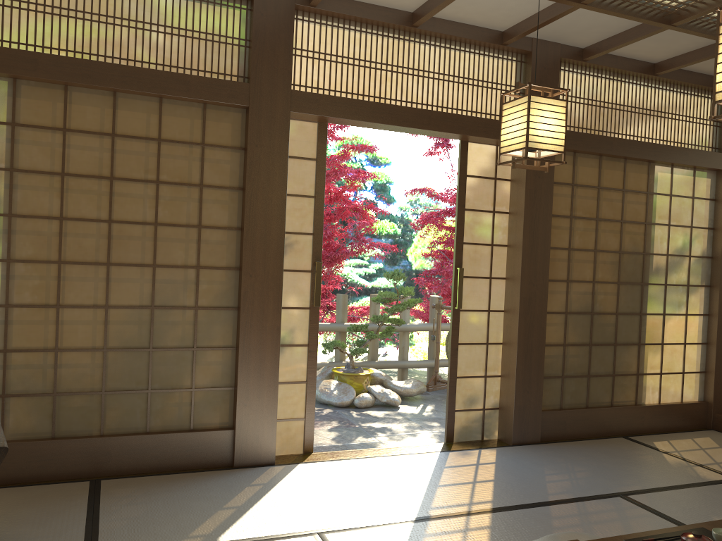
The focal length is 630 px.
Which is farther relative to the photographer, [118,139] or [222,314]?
[222,314]

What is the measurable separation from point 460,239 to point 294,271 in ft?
4.20

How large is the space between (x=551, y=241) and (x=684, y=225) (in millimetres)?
1378

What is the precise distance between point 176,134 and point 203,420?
1754 millimetres

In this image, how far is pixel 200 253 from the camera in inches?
151

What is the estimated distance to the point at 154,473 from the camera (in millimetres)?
3719

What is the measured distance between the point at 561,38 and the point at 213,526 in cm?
395

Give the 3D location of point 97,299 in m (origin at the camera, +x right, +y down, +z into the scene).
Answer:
(-1.52, 0.17, 3.62)

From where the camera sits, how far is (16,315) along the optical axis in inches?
137

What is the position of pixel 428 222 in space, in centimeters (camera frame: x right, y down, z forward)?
(107, -76, 994)

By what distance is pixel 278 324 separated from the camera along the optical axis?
393 centimetres

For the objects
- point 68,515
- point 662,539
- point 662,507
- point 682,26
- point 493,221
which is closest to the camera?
point 662,539

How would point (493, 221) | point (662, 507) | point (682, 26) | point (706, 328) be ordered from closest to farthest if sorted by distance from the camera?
point (662, 507) < point (682, 26) < point (493, 221) < point (706, 328)

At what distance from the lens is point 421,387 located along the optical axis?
6456 mm

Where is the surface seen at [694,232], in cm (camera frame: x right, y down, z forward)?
(285, -32, 534)

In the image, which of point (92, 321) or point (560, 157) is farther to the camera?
point (560, 157)

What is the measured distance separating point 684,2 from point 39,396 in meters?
4.42

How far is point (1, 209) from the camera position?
343cm

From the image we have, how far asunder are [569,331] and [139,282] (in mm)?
3192

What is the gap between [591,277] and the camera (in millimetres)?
4950

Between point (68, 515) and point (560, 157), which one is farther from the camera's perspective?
point (560, 157)

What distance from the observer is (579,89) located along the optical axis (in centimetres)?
484

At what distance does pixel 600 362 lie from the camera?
16.4 ft
